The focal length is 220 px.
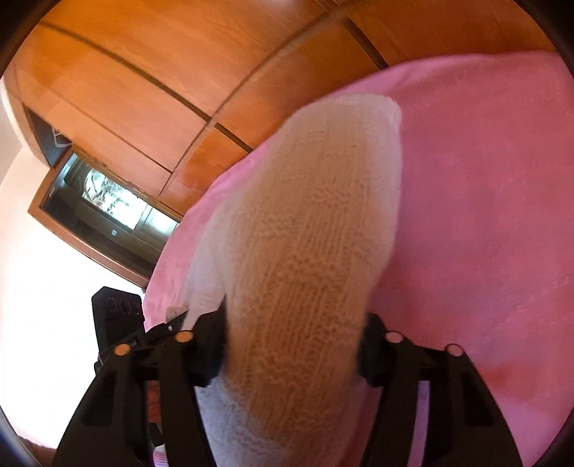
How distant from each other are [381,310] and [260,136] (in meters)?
0.480

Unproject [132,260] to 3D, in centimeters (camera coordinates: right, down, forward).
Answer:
(-253.1, 33.1, 306.5)

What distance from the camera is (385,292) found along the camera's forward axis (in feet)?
0.438

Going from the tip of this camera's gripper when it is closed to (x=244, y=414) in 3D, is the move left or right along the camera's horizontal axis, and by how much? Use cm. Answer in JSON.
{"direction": "left", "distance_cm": 1.9}

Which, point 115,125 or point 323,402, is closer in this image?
point 323,402

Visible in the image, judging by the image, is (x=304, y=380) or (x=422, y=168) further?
(x=422, y=168)

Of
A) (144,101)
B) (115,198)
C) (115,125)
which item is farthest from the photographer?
(115,198)

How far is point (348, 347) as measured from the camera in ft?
0.267

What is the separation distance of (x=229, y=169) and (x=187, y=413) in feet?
1.966

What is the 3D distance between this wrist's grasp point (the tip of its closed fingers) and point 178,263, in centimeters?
51.2

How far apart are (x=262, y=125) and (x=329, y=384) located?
1.648ft

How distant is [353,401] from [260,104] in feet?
1.607

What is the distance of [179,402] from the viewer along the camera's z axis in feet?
0.151

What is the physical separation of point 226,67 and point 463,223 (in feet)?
1.489

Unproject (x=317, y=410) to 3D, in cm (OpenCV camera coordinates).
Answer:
(1.4, 7.1, 7.3)

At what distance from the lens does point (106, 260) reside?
201.6cm

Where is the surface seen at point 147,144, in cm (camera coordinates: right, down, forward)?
(-47.1, -33.3, 60.1)

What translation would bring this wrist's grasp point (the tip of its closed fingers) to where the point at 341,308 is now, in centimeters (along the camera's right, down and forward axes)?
(2.2, -0.9, -4.3)

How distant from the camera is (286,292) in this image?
90 millimetres

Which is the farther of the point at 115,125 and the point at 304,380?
the point at 115,125

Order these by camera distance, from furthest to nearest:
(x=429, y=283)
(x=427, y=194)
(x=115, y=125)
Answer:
(x=115, y=125)
(x=427, y=194)
(x=429, y=283)

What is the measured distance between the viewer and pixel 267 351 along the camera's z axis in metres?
0.083

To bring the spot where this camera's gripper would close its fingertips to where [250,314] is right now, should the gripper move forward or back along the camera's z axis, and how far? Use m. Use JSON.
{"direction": "back", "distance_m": 0.038}

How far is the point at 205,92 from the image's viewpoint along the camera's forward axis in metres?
0.390

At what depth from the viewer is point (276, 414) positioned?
72 millimetres

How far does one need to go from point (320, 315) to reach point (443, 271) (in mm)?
86

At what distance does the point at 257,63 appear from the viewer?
30.6 centimetres
